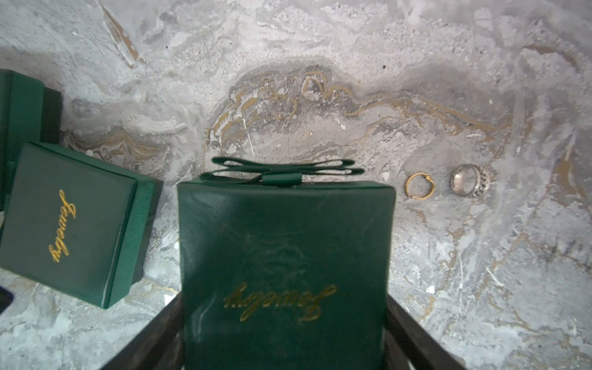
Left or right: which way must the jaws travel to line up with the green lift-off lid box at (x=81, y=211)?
With the gripper as reference, the green lift-off lid box at (x=81, y=211) sits to the left.

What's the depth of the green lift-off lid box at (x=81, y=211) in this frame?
The green lift-off lid box at (x=81, y=211) has a depth from the camera of 14 cm.

